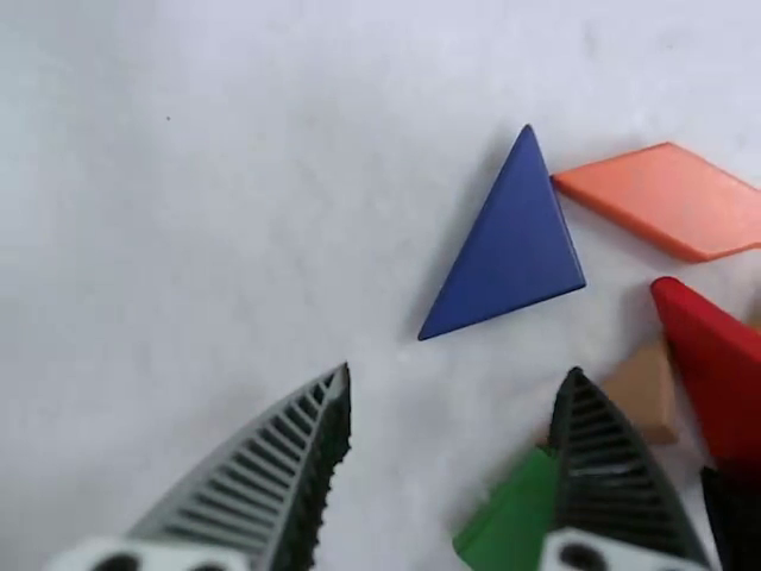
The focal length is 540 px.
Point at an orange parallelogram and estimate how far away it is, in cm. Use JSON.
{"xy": [678, 201], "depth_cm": 14.2}
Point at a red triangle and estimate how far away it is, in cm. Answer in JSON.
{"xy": [715, 347], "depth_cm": 13.0}
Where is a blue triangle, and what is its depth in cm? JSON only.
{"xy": [516, 262], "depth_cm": 13.6}
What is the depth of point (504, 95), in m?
0.146
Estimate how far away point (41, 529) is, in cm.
13.9
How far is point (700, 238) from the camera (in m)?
0.141
